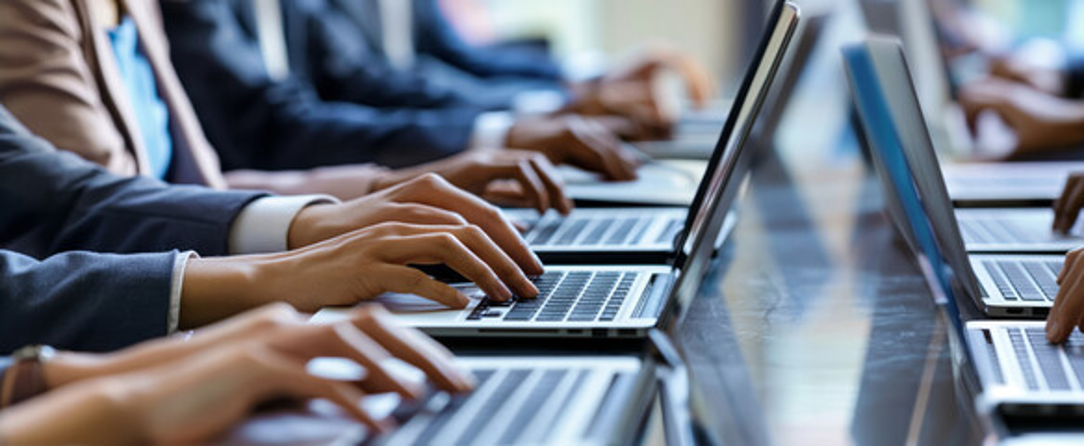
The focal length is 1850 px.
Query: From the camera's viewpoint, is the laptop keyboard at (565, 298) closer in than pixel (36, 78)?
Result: yes
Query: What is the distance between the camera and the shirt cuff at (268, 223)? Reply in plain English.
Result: From where the picture was taken, the shirt cuff at (268, 223) is about 4.6 feet away.
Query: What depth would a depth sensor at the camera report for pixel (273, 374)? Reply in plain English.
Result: From the viewpoint of this photo, pixel (273, 374) is 3.1 feet away.
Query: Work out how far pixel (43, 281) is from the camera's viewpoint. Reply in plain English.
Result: Pixel (43, 281) has a depth from the camera of 4.0 feet.
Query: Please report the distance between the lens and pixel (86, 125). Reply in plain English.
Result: From the viewpoint of this photo, pixel (86, 125) is 5.2 feet away.
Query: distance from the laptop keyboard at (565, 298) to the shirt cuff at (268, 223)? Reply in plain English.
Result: distance from the laptop keyboard at (565, 298) to the shirt cuff at (268, 223) is roughly 0.9 feet
